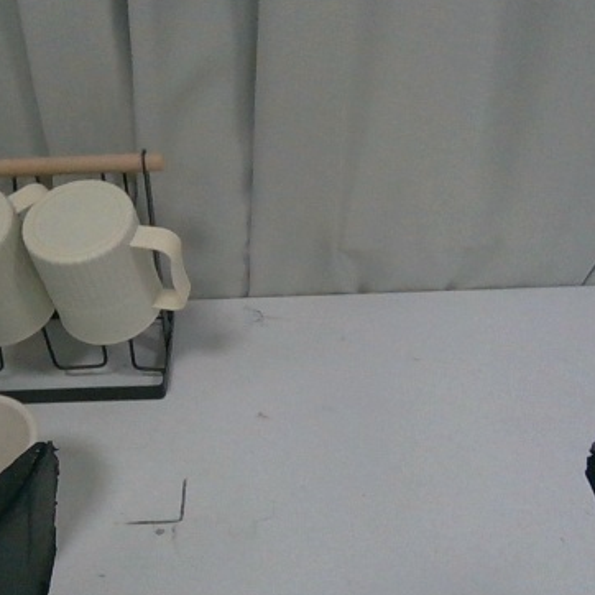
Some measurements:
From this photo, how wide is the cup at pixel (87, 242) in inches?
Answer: 3.2 inches
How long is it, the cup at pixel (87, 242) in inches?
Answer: 4.6 inches
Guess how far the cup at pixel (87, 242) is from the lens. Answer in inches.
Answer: 16.5 inches
